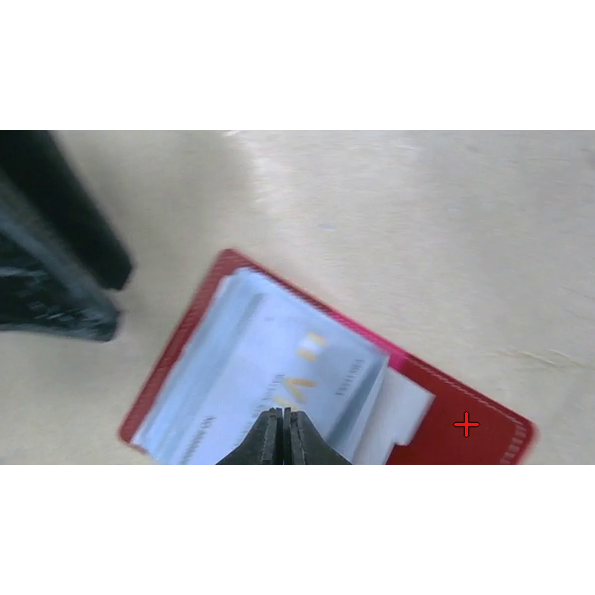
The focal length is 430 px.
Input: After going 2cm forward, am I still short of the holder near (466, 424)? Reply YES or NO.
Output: YES
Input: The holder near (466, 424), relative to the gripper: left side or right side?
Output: Confirmed: right.
